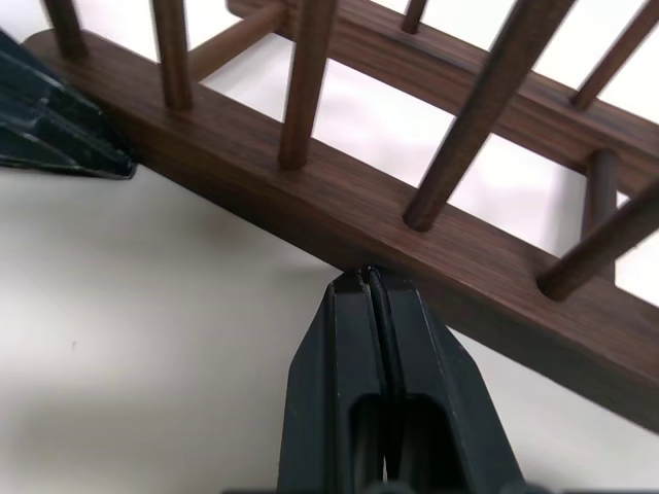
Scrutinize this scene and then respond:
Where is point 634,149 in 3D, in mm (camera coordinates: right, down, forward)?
(118, -38, 153)

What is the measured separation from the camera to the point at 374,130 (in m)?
0.156

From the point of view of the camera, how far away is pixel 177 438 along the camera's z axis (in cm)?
8.3

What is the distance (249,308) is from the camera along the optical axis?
0.101 meters

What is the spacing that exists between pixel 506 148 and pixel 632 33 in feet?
0.172

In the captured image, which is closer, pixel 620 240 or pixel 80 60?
pixel 620 240

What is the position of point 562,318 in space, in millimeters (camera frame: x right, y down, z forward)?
(55, 16, 93)

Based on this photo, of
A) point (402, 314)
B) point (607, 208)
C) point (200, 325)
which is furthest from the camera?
point (607, 208)

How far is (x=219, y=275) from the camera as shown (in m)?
0.104

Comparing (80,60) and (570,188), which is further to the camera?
(570,188)

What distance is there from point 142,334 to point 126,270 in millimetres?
18

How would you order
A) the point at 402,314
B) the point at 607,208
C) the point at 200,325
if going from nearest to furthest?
the point at 402,314
the point at 200,325
the point at 607,208

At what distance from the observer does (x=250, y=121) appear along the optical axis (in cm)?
11.0

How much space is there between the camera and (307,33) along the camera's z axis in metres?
0.079

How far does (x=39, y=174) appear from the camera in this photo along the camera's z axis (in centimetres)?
10.8

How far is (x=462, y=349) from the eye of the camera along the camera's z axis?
0.231 ft

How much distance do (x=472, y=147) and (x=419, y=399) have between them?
48 mm

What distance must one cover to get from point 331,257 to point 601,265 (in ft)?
0.202

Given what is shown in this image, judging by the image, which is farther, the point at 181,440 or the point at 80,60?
the point at 80,60

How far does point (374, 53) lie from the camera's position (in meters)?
0.169

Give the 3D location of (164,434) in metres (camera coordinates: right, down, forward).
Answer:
(-0.033, 0.038, 0.083)

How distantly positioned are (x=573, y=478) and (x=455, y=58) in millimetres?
147

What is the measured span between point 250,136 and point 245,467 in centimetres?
7.8
